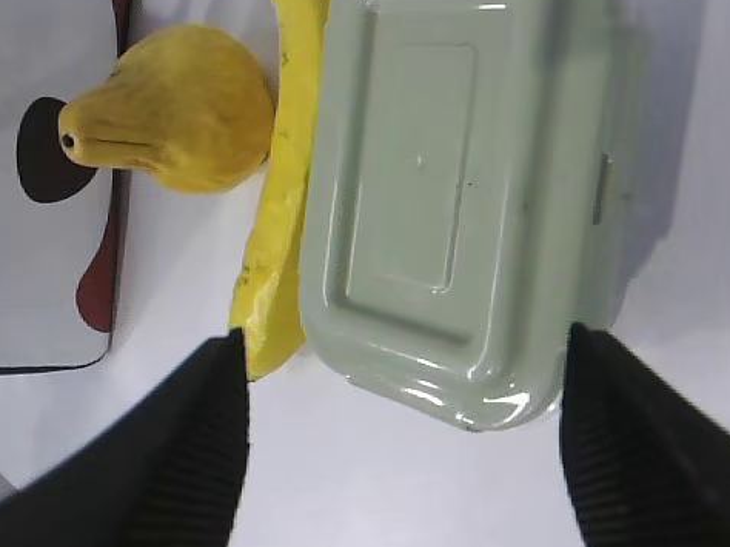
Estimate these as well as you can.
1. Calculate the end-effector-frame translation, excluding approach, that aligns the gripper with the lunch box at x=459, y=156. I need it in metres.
right: 0.019 meters / up: 0.002 meters
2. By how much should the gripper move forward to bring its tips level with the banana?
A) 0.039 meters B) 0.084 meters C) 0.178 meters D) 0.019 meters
C
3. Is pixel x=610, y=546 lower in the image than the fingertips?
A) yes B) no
A
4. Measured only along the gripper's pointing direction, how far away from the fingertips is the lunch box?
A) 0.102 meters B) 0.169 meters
A
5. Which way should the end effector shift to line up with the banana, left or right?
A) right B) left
B
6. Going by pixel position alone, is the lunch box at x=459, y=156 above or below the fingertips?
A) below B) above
B
